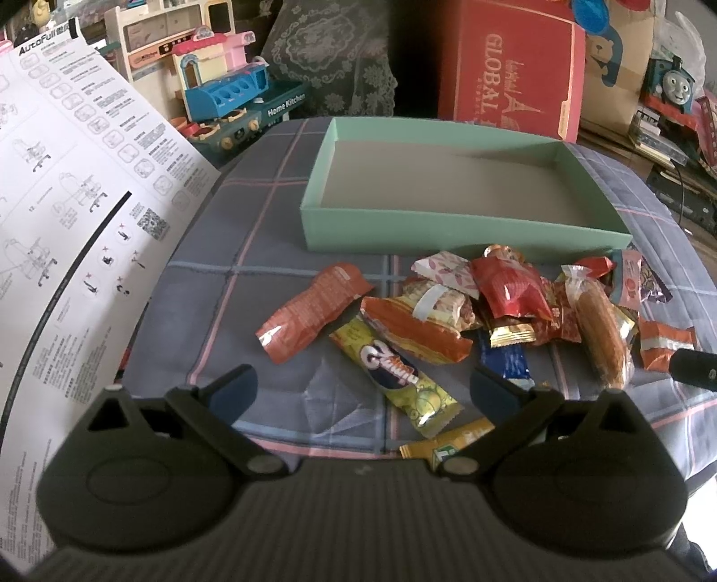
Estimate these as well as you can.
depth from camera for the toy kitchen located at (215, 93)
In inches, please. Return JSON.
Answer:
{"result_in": 27.4}
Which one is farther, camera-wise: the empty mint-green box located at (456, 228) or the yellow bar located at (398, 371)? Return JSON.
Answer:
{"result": "empty mint-green box"}
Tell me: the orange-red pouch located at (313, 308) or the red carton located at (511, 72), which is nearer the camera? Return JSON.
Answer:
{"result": "orange-red pouch"}
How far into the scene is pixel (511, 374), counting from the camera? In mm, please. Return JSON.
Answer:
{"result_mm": 245}
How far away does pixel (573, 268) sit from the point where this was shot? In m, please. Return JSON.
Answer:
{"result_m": 0.265}
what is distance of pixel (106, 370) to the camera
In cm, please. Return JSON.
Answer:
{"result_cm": 30.1}
